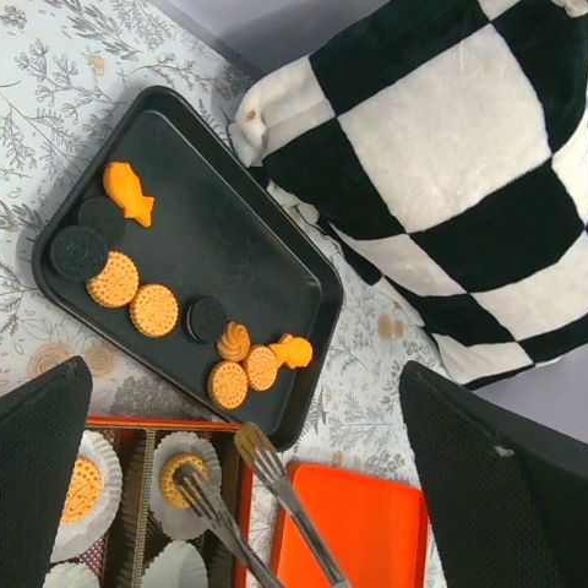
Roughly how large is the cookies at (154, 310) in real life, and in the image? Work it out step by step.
Actual size ≈ 4.8 cm
Edge pixels: (154, 283), (154, 337)
Apparent size = 337 − 283 = 54 px
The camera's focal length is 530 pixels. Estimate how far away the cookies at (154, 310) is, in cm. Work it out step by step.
Depth = focal length × actual size ÷ apparent size = 530 × 4.8 ÷ 54 = 47.1 cm
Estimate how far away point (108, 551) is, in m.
0.414
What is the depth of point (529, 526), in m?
0.080
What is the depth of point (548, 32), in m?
0.438
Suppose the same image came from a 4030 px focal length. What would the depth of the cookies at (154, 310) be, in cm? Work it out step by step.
Depth = focal length × actual size ÷ apparent size = 4030 × 4.8 ÷ 54 = 358.2 cm
